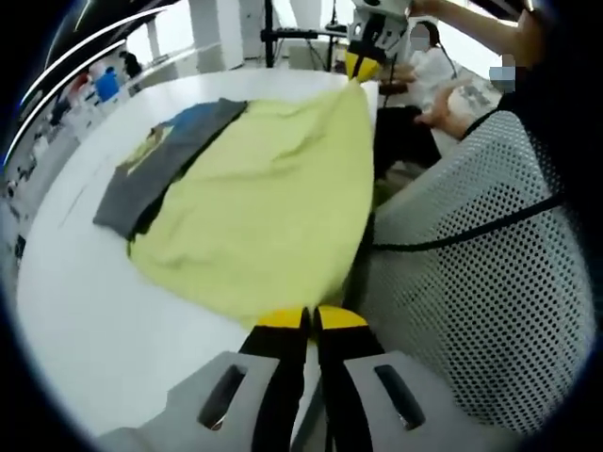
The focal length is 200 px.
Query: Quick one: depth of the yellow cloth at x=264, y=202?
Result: Around 19.9 cm
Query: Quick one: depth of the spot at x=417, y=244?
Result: Around 12.7 cm
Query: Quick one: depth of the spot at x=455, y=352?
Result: Around 6.9 cm
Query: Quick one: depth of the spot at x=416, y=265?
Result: Around 12.5 cm
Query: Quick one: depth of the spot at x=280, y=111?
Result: Around 31.0 cm
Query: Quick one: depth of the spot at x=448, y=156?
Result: Around 12.0 cm
